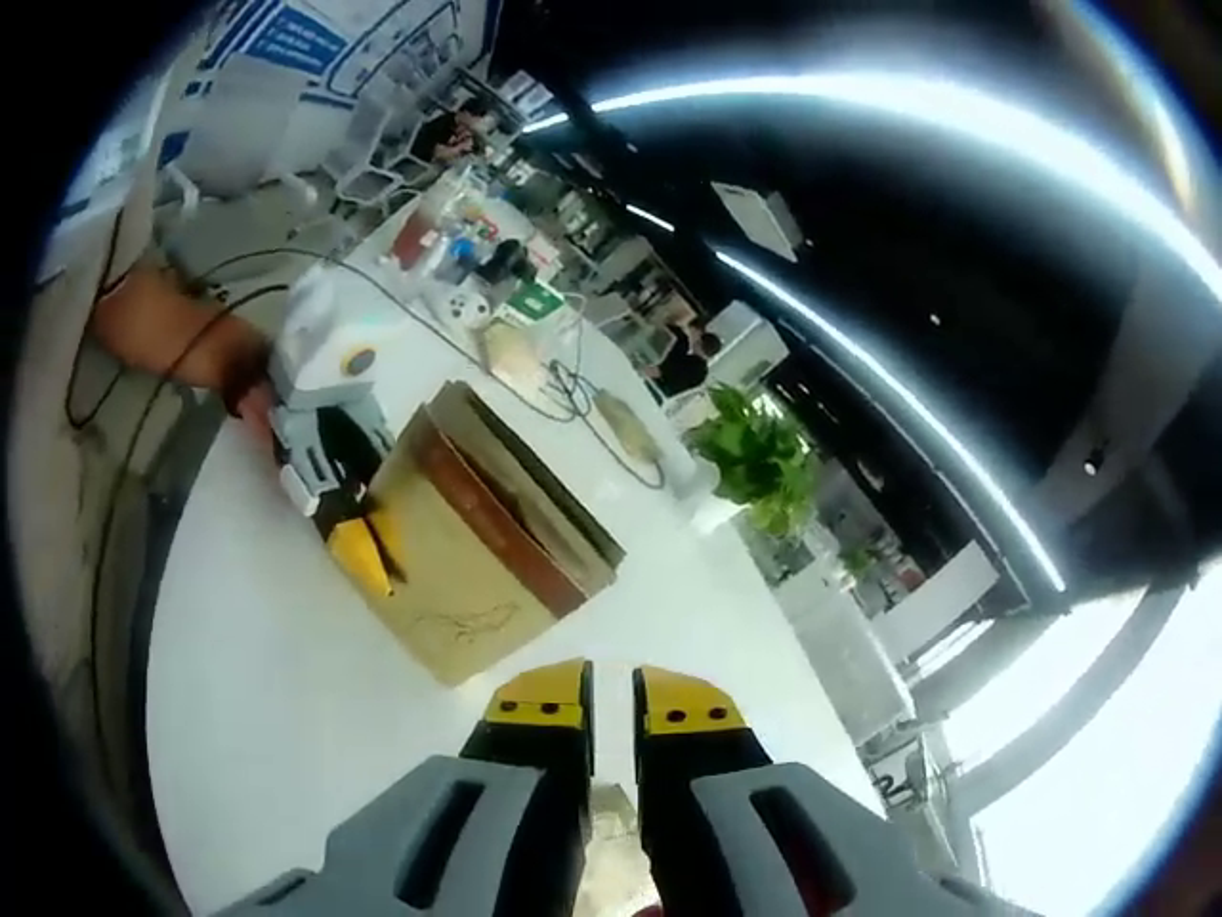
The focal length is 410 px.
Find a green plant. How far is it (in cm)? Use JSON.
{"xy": [757, 449], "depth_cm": 79.5}
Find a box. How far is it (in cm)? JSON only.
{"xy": [503, 554], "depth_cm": 18.6}
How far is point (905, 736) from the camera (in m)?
1.616
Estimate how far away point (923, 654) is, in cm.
379.3
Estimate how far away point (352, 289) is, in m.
0.437
